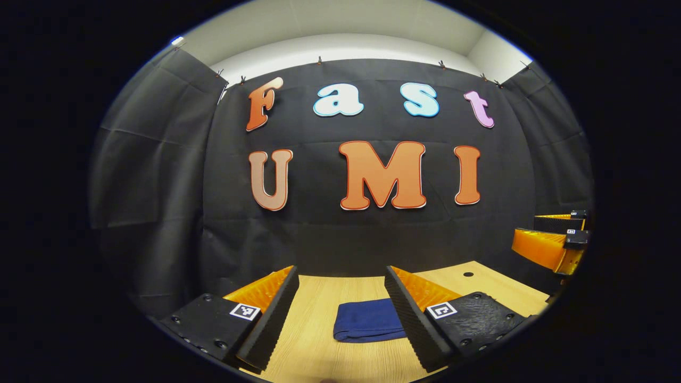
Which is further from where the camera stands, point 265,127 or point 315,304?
point 265,127

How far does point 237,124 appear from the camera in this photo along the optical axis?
844 millimetres

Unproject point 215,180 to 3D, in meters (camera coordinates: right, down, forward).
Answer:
(-0.797, -0.107, 0.872)

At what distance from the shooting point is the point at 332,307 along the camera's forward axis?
531 mm

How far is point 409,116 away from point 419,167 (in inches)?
11.81

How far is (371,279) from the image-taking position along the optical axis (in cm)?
75.3

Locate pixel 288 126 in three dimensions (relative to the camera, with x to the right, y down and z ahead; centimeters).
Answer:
(-26.9, -40.4, 79.9)

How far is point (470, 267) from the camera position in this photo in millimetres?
671

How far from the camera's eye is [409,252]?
0.750 meters

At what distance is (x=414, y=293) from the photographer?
0.281 feet

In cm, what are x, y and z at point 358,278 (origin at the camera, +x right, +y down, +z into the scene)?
(9.7, 48.7, 77.3)

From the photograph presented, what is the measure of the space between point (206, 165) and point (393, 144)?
116.7 centimetres

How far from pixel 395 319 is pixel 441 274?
456mm

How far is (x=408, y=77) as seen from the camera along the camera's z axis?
0.693m

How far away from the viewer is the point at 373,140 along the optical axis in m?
0.742

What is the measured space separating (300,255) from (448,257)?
2.637ft

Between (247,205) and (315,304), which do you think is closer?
(315,304)

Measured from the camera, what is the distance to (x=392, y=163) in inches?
28.76

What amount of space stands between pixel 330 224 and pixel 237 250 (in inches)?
25.84

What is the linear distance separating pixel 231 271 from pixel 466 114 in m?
1.836

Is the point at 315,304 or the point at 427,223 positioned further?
the point at 427,223
